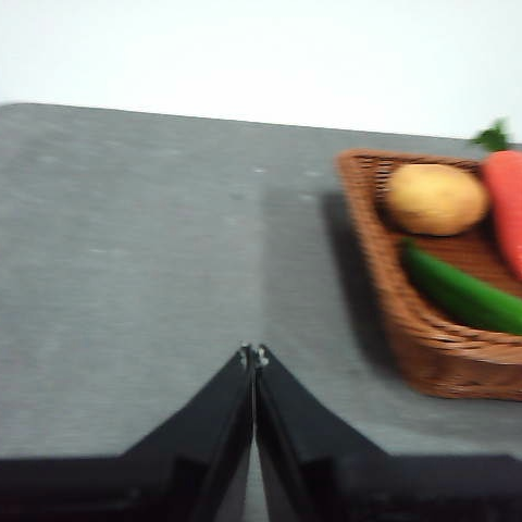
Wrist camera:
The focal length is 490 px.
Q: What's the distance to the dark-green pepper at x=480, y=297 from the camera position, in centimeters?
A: 32.0
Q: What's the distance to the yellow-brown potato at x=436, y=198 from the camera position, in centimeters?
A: 40.8
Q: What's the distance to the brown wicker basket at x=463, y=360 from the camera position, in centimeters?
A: 23.7
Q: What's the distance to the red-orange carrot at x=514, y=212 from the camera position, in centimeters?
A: 41.5
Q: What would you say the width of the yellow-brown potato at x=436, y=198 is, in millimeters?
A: 61
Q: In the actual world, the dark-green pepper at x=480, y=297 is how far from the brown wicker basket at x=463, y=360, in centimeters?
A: 9.7
